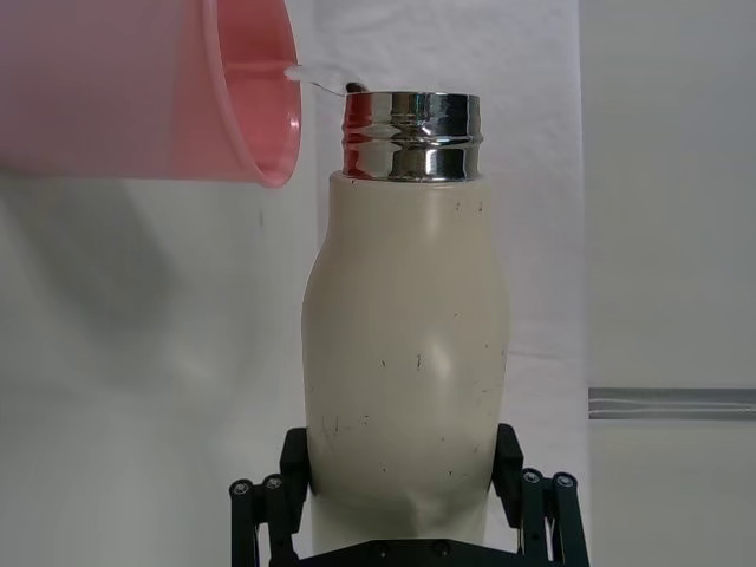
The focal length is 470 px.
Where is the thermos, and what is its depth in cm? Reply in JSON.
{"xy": [405, 353], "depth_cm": 13.0}
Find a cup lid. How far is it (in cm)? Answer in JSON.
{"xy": [152, 89], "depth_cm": 11.2}
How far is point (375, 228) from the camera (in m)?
0.126
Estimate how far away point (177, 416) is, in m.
0.239
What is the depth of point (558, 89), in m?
0.547
